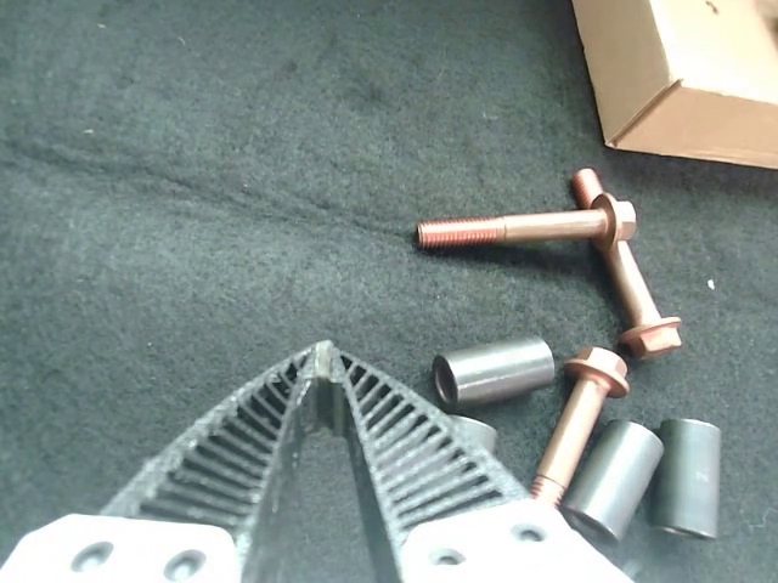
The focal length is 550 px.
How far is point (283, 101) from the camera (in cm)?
19.3
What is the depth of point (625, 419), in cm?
18.5
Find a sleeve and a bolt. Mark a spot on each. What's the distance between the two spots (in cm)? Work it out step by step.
Sleeve: pixel (494, 369), depth ~ 16.4 cm
Bolt: pixel (580, 412), depth ~ 17.1 cm
Gap across the image ~ 3.1 cm
Depth gap = 17.1 - 16.4 = 0.7 cm
Total distance = sqrt(gap across the image**2 + depth gap**2) = sqrt(3.1**2 + 0.7**2) = 3.2 cm
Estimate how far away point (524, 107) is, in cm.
22.0
